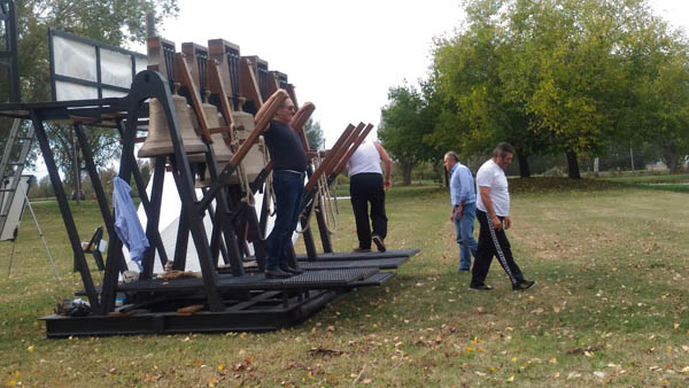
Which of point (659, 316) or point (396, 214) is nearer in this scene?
point (659, 316)

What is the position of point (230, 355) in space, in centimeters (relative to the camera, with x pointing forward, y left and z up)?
(659, 94, -133)

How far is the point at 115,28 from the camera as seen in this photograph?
37875 mm

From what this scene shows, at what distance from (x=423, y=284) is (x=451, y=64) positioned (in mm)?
37798

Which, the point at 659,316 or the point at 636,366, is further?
the point at 659,316

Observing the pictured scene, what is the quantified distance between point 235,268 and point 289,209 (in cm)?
113

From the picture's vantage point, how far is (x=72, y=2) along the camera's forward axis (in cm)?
3759

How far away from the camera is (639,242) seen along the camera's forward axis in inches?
602

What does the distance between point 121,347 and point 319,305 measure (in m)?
2.18

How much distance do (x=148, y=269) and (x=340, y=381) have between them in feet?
13.4

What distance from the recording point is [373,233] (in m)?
11.6

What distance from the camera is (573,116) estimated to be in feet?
137

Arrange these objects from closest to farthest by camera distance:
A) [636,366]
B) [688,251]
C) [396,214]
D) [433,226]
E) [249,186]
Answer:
[636,366], [249,186], [688,251], [433,226], [396,214]

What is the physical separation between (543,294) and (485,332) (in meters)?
2.19

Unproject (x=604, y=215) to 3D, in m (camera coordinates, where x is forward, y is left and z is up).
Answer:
(24.84, -8.07, -0.66)

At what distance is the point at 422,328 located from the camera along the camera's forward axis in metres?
7.34

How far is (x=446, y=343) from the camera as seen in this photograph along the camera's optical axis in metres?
6.57

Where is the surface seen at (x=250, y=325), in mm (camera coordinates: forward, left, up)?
(7660, 896, -1258)

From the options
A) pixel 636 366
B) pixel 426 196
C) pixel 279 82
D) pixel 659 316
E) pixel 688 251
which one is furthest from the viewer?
pixel 426 196

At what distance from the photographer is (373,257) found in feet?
35.3

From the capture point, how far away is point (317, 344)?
675 cm

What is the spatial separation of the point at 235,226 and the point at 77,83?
2875mm

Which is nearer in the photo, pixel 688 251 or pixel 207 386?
pixel 207 386
